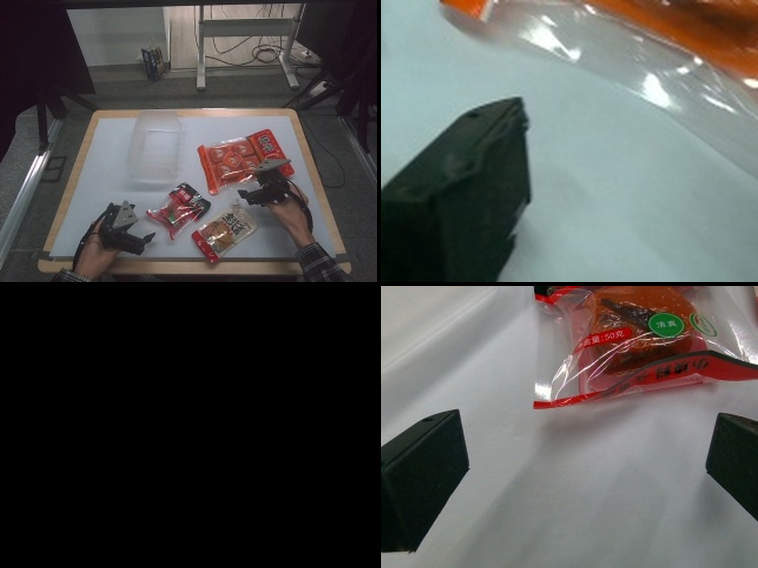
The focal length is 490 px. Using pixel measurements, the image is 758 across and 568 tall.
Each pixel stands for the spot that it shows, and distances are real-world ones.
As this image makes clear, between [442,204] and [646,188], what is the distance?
0.249ft

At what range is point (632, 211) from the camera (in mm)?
133

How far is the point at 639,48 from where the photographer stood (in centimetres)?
14.9

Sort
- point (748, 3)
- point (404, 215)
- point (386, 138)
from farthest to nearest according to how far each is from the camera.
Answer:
point (386, 138), point (748, 3), point (404, 215)

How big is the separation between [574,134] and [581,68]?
21mm

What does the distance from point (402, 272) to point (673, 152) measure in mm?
83

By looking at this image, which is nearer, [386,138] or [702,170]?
[702,170]

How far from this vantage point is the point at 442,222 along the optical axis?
68mm

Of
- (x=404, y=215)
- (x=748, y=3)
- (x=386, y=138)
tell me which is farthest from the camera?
(x=386, y=138)

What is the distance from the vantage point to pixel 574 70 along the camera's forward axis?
15.1 centimetres

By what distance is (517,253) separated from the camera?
0.445ft

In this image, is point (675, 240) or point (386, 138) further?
point (386, 138)

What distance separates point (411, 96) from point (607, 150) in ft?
0.21

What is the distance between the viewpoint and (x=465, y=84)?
157mm

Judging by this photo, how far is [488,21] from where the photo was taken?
0.507 feet

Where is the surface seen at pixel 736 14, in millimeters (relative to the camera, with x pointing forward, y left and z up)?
(130, -46, 35)

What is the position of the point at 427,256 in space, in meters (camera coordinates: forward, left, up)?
(0.069, 0.018, -0.015)

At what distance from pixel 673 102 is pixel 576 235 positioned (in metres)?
0.05

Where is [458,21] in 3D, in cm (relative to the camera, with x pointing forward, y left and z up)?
(16.6, 3.5, 3.9)

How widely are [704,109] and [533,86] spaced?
5.2cm

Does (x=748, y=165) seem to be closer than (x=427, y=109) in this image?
Yes

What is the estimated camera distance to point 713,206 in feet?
0.42

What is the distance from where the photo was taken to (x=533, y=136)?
14.6cm
